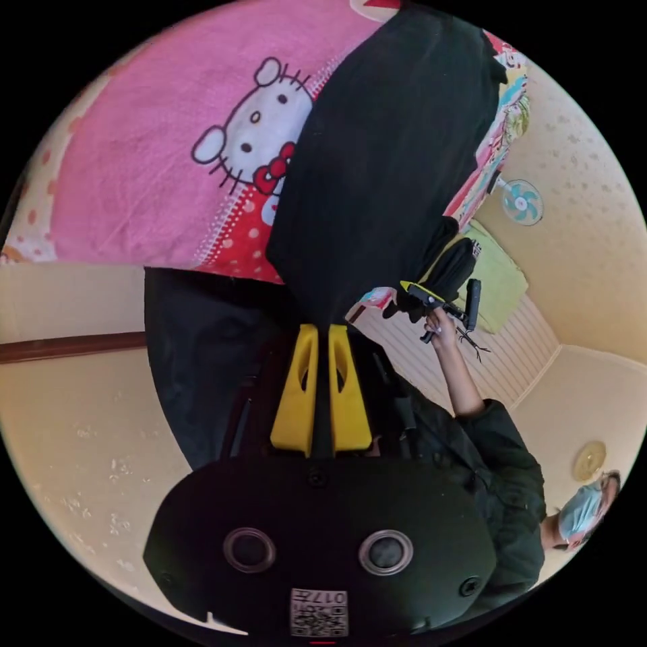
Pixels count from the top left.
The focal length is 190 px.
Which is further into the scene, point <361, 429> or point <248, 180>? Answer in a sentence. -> I think point <248, 180>.
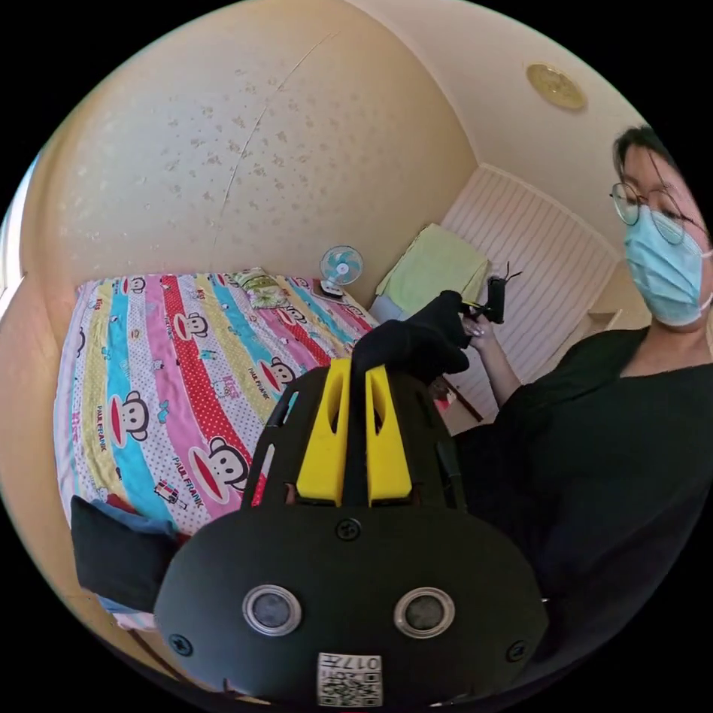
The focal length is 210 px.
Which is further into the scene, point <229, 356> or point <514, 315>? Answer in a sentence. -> I think point <514, 315>.
